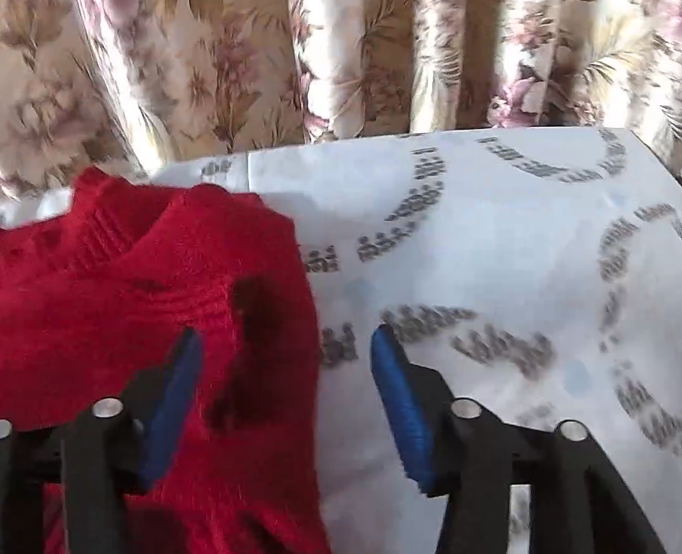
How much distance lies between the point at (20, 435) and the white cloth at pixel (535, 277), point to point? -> About 22.1cm, straight-line.
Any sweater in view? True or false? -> True.
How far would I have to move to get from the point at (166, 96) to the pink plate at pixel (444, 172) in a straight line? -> I don't see a pink plate.
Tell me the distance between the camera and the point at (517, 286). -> Roughly 18.9cm.
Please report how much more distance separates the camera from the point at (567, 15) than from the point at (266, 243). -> Close to 16.6cm.
